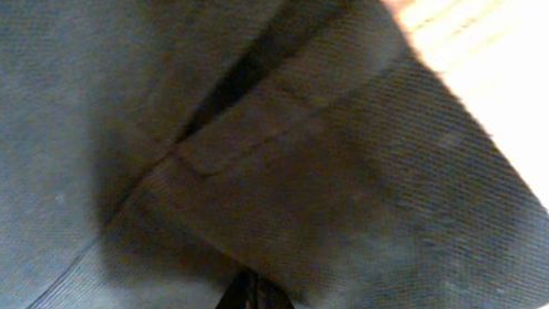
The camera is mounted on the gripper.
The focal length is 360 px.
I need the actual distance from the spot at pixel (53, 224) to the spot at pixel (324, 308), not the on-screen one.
3in.

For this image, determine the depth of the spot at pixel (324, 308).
4in.

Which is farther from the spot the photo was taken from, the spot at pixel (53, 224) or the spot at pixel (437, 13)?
The spot at pixel (53, 224).

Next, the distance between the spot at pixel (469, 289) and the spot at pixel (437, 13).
3in.

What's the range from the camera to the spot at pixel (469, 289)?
4in.

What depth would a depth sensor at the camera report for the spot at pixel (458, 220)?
3in.

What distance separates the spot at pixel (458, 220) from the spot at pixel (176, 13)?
3in.

